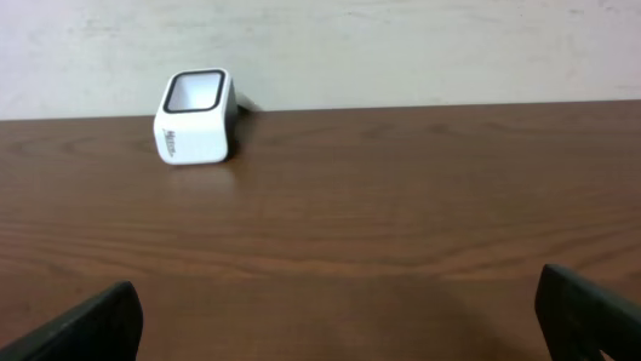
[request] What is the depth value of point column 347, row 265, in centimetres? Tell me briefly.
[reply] The z-distance from the camera to point column 347, row 265 is 33.4 centimetres.
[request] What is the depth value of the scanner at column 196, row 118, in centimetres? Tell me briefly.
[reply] The z-distance from the camera to the scanner at column 196, row 118 is 47.2 centimetres.
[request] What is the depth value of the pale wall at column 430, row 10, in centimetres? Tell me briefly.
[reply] The z-distance from the camera to the pale wall at column 430, row 10 is 52.3 centimetres.
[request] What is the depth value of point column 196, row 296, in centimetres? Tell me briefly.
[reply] The z-distance from the camera to point column 196, row 296 is 32.0 centimetres.
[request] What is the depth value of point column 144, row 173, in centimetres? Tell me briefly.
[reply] The z-distance from the camera to point column 144, row 173 is 49.4 centimetres.
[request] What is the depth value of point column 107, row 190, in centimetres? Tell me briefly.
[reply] The z-distance from the camera to point column 107, row 190 is 46.5 centimetres.
